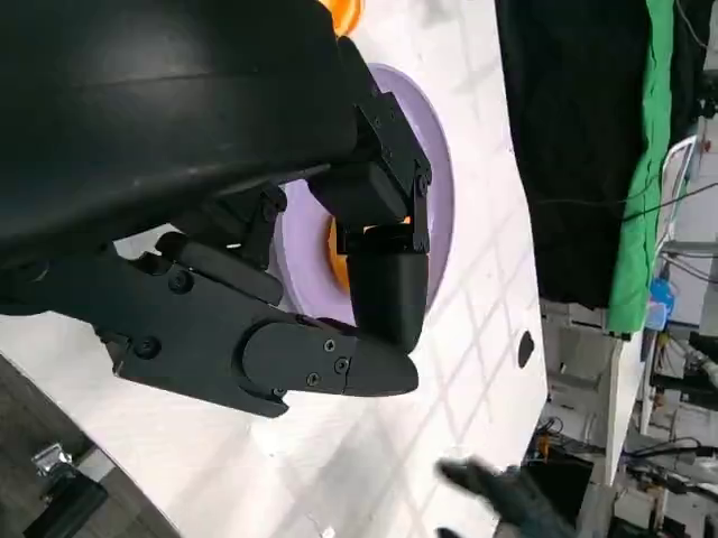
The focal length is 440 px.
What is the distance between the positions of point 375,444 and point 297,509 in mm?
93

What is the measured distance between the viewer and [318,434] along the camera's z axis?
1.085 ft

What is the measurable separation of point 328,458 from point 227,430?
0.107m

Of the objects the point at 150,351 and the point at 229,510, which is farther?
the point at 229,510

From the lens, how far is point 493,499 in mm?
305

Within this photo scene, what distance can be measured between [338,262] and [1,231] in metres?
0.263

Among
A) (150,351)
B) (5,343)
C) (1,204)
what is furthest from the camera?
(5,343)

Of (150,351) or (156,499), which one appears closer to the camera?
(150,351)

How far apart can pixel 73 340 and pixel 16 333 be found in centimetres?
2.1

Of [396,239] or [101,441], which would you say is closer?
[396,239]

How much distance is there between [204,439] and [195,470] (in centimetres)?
1.7

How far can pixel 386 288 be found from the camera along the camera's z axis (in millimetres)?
124

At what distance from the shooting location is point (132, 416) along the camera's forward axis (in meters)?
0.217

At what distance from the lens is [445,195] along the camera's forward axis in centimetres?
39.8

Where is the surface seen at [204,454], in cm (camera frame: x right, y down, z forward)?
(-9.2, 10.6, 25.3)

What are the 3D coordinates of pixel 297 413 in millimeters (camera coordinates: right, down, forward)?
(-47, 101, 311)

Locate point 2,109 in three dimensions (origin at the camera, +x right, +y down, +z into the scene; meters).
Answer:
(-0.037, -0.016, 0.044)

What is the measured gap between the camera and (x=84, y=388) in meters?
0.199

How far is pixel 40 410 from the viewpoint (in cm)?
74.5

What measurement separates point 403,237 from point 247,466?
0.223 m

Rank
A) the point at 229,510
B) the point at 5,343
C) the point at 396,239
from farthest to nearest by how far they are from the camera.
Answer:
1. the point at 229,510
2. the point at 5,343
3. the point at 396,239

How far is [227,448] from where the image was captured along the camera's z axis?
10.45 inches

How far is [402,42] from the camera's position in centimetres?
34.4
